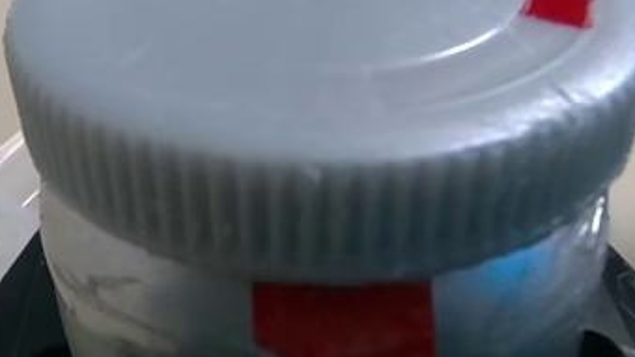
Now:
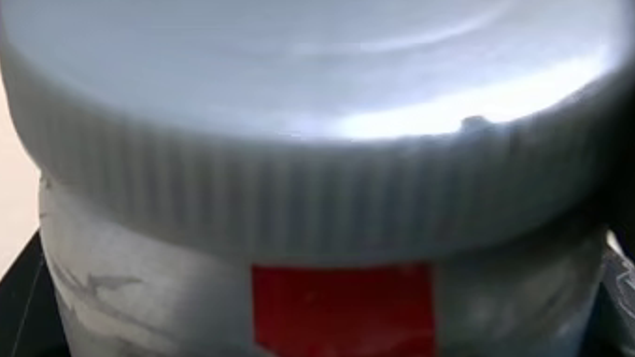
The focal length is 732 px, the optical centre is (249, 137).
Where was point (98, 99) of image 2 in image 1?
moved
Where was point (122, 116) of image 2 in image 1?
moved
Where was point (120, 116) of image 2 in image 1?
moved
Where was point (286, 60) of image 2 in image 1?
moved
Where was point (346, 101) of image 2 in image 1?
moved
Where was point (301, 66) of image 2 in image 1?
moved
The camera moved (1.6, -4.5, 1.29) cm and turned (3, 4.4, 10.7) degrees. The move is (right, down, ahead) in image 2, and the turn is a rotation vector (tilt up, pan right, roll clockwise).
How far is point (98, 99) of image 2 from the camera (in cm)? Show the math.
Match in image 1: it moved, so can't triangulate
Estimated depth ≈ 6.2 cm
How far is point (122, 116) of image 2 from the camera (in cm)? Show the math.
Match in image 1: it moved, so can't triangulate
Estimated depth ≈ 6.1 cm
